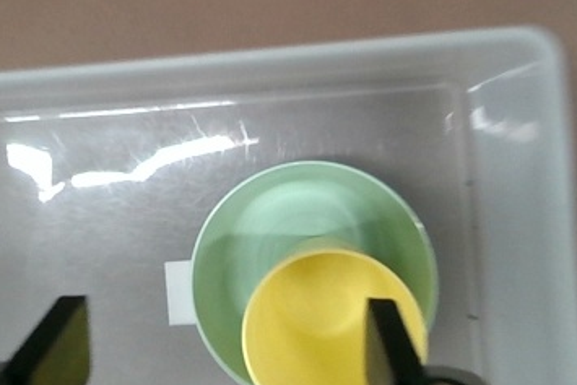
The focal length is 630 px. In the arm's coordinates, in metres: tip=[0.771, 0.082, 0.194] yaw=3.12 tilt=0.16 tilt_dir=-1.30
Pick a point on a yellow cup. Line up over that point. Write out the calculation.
Yellow cup: pixel (304, 311)
Where the gripper would land: (264, 245)
Gap right in the picture ≈ 0.022 m
Gap up in the picture ≈ -0.030 m
Picture right, in the arm's axes = (cos(yaw), sin(yaw)) = (cos(3.12), sin(3.12)) = (-1.000, 0.022)
Picture up, in the arm's axes = (-sin(yaw), cos(yaw)) = (-0.022, -1.000)
Move = gap right × picture right + gap up × picture up = 0.022 × (-1.000, 0.022) + (-0.030) × (-0.022, -1.000) = (-0.021, 0.030) m
Goal = tip + move = (0.771, 0.082) + (-0.021, 0.030) = (0.750, 0.112) m
Distance to move = √((-0.021)² + 0.030²) = 0.037 m
Lined up to begin with (within 0.02 m)? 0.037 ≥ 0.02, so no
